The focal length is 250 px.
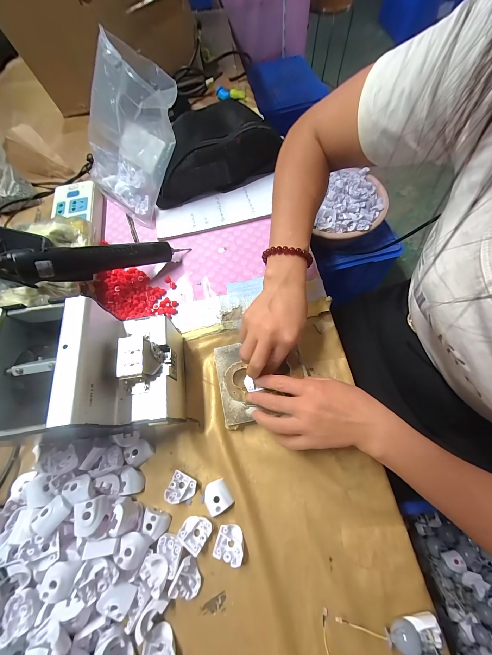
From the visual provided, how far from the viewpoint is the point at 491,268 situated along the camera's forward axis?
19.4 centimetres

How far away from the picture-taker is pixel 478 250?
0.201 metres

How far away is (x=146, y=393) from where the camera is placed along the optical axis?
27.6cm

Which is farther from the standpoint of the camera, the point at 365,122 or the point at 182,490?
the point at 182,490

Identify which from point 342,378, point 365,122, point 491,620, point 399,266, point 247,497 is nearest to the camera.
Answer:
point 365,122

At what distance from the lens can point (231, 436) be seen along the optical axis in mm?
322

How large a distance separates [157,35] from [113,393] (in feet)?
3.049

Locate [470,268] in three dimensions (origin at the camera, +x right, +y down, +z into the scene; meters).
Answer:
(0.187, -0.049, 0.206)

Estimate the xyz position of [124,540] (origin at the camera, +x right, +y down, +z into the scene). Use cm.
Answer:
(-13.2, 23.2, 27.1)

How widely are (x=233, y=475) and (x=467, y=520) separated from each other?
23.2cm

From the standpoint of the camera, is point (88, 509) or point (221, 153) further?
point (221, 153)

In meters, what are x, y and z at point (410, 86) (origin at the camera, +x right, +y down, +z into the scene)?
(0.135, -0.198, 0.205)

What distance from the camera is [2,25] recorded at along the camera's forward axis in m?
0.579

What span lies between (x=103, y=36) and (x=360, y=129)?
0.488m

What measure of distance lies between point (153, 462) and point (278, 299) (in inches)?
10.32

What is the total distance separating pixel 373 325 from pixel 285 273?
0.232 meters

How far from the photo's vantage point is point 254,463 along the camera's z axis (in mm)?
313

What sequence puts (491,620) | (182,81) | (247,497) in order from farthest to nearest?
(182,81) > (491,620) > (247,497)

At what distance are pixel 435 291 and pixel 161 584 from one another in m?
0.403

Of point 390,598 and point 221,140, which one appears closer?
point 390,598

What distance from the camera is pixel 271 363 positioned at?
11.78 inches

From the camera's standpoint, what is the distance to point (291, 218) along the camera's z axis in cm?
30.0

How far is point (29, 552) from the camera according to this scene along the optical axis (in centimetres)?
25.2
